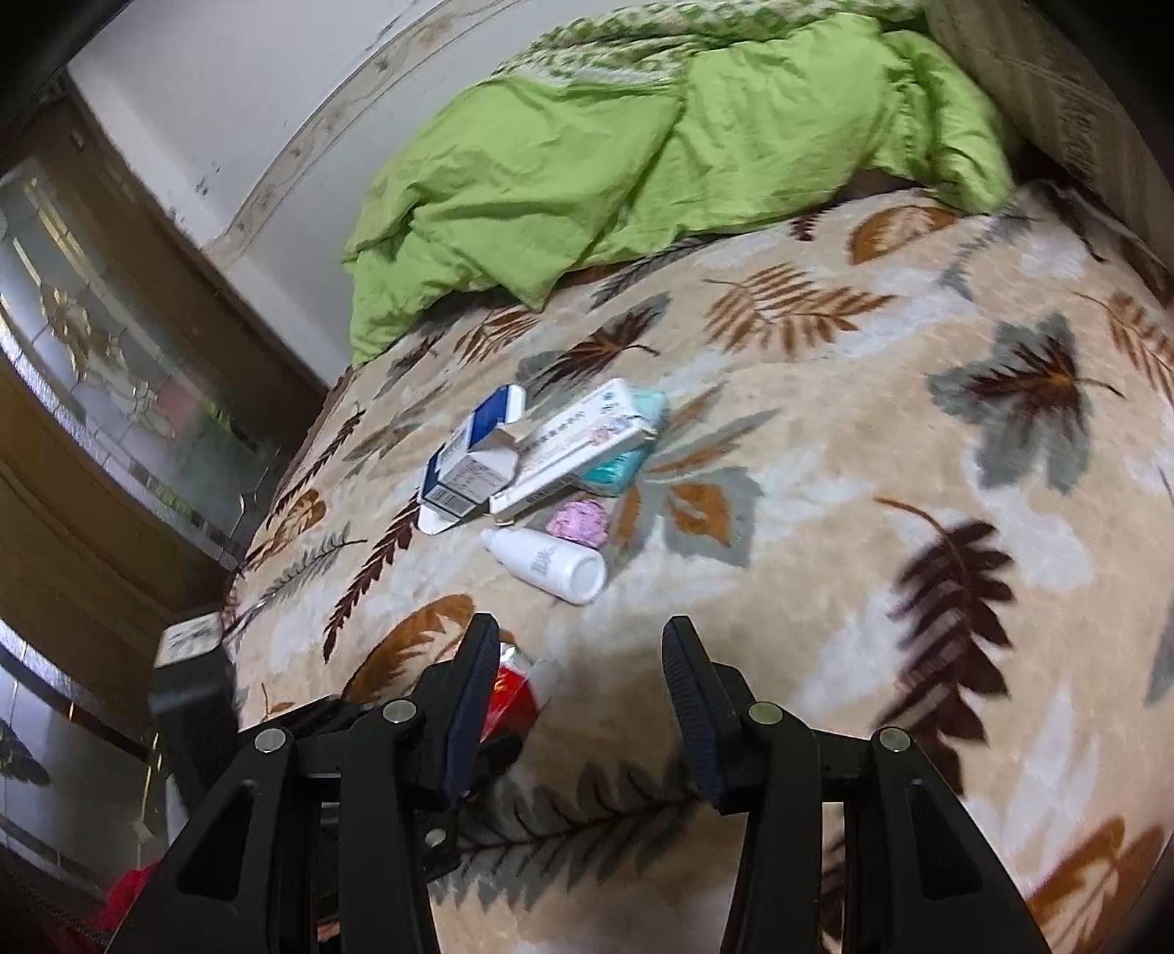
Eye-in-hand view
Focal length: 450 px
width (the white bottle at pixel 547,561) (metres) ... 0.029
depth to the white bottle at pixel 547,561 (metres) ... 0.231
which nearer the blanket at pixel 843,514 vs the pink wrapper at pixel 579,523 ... blanket
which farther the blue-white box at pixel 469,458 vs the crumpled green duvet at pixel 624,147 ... crumpled green duvet
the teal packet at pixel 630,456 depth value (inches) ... 10.5
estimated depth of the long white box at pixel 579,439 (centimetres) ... 27.2
